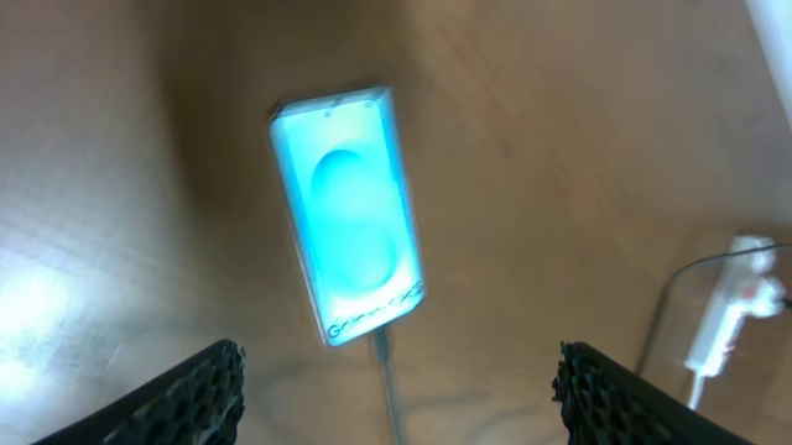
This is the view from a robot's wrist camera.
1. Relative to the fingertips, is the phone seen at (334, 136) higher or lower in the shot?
higher
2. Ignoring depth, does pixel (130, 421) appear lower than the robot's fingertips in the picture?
yes
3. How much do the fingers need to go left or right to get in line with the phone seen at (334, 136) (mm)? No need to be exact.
35 mm to the left
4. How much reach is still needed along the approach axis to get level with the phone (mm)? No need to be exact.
152 mm
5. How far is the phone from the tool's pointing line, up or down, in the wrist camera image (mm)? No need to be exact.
17 mm up
